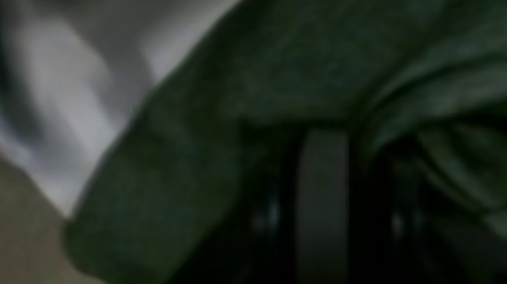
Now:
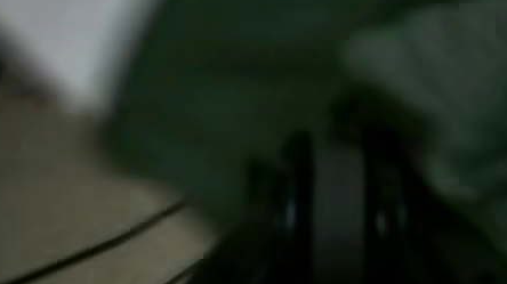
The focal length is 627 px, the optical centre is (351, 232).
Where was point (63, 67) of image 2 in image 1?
[38, 172]
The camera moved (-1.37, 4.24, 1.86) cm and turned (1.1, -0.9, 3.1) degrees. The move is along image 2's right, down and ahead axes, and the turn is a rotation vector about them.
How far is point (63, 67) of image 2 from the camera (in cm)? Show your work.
Match in image 1: (38, 172)
Lens distortion: small
Corrected for the turn = (38, 172) rotated by (-1.1, 0.9, -3.1) degrees = (48, 201)
Shift in y = 201 − 67 = 134 px
Pixels from centre = 201 − 232 = -31 px
Depth = (focal length × move down − pixels from centre × move ahead) / shift = (627 × 4.24 − (-31) × 1.86) / 134 = (2658.48 − (-57.66)) / 134 = 2716.14 / 134 = 20.3 cm
